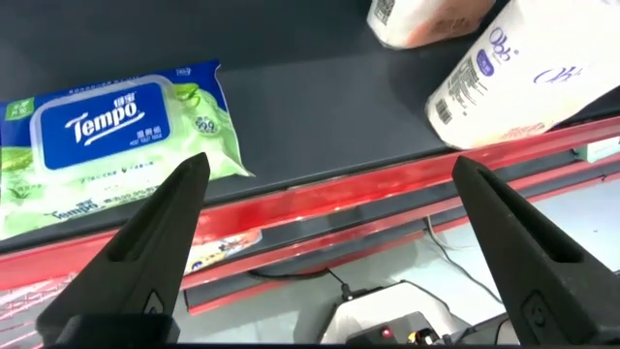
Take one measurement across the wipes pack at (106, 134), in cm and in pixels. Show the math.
Physical span ≈ 10.4 cm
Opposite edges: (93, 85), (124, 203)
Span in pixels = √((124 - 93)² + (203 - 85)²) = 122 px
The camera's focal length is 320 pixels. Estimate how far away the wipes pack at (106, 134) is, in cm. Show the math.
Distance from the camera = focal length × physical span / span in pixels = 320 × 10.4 / 122 = 27.3 cm
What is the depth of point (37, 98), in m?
0.269
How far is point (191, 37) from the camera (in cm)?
36.0
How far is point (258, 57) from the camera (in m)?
0.363
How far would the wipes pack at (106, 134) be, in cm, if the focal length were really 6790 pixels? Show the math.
Distance from the camera = focal length × physical span / span in pixels = 6790 × 10.4 / 122 = 578.8 cm
